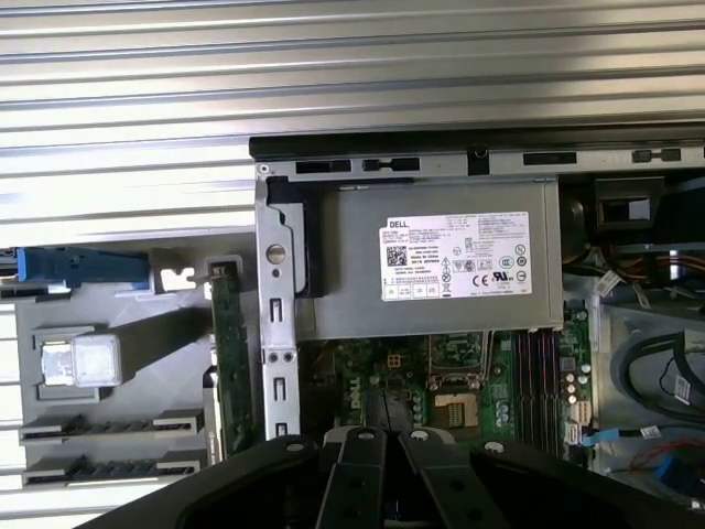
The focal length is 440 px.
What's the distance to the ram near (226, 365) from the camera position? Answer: ~31 centimeters
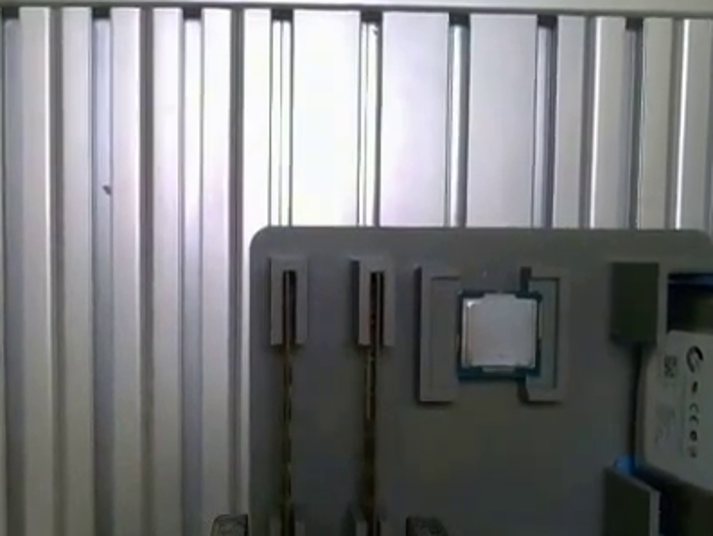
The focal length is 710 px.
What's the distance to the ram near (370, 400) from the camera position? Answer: ~31 centimeters
